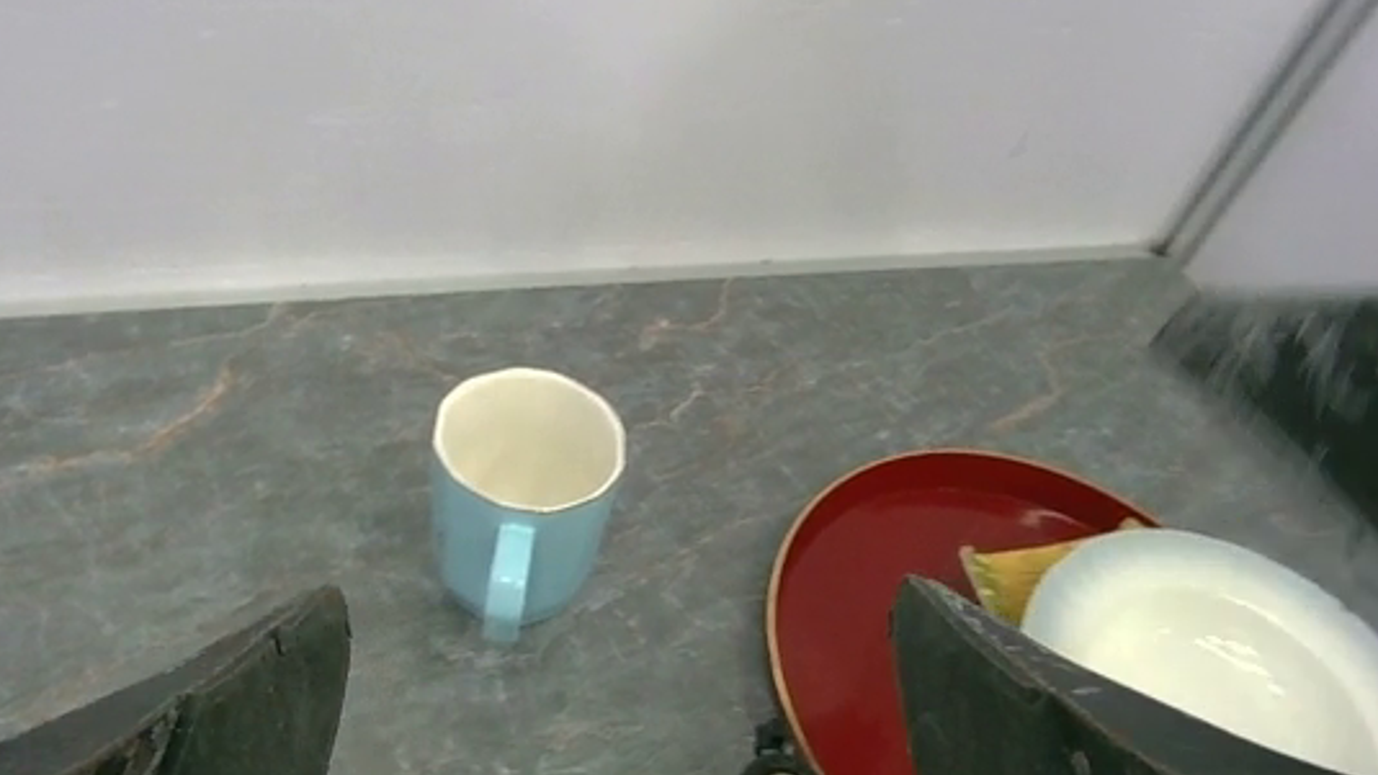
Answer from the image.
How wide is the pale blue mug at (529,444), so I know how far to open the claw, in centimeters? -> approximately 7.7cm
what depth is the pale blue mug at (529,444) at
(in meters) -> approximately 0.471m
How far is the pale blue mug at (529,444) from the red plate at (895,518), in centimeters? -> approximately 23.9cm
